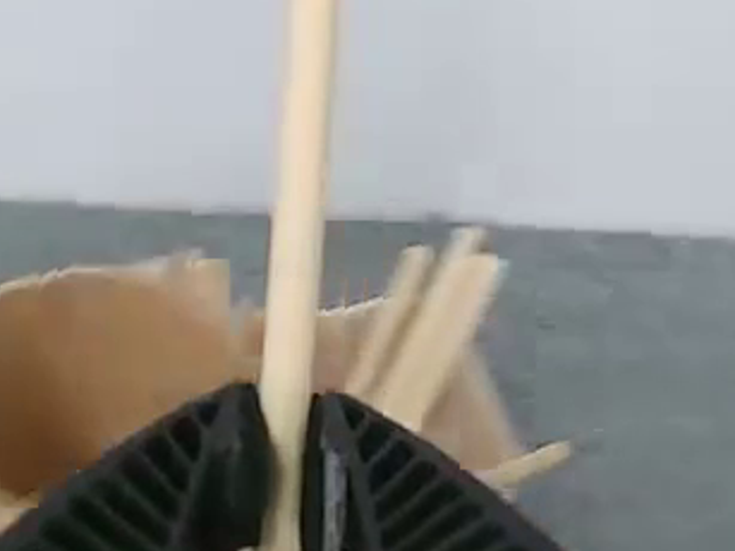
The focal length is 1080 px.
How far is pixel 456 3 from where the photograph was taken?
0.53m

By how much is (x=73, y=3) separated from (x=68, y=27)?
1.4 centimetres

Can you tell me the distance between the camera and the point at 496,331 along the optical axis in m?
0.50

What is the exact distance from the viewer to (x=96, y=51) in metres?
0.54

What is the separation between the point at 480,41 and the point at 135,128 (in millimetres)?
187

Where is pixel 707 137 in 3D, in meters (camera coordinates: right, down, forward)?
(0.187, -0.076, 0.604)

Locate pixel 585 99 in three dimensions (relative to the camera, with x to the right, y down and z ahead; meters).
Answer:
(0.116, -0.094, 0.580)

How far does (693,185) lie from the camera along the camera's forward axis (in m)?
0.62

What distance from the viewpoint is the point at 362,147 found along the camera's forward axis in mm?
593

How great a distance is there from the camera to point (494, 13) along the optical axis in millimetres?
537

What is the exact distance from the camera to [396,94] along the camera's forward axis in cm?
56.9

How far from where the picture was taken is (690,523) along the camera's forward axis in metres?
0.45

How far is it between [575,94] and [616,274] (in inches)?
4.09

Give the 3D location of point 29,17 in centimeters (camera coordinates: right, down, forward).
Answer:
(-16.5, -12.5, 51.9)

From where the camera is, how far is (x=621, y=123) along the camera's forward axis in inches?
23.35

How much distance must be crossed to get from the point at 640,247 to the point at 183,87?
247mm

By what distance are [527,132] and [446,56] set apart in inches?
2.78

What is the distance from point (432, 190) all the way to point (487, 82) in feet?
0.25
